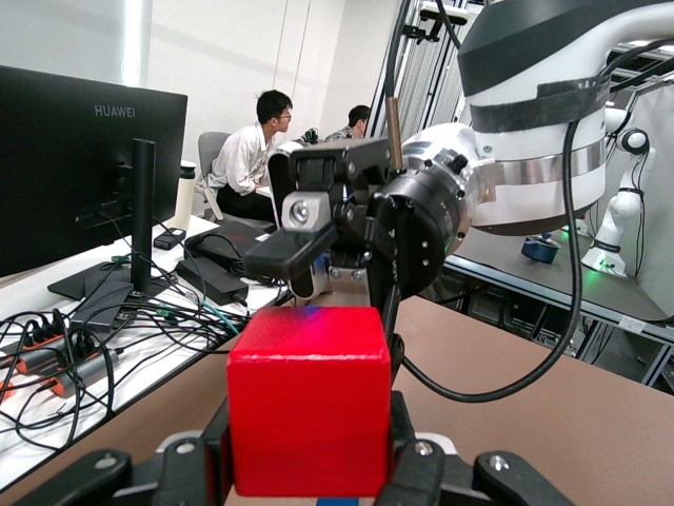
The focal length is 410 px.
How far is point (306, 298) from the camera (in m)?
0.26
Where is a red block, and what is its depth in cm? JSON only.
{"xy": [308, 368], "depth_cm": 12.1}
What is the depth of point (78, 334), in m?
0.65
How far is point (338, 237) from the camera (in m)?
0.20
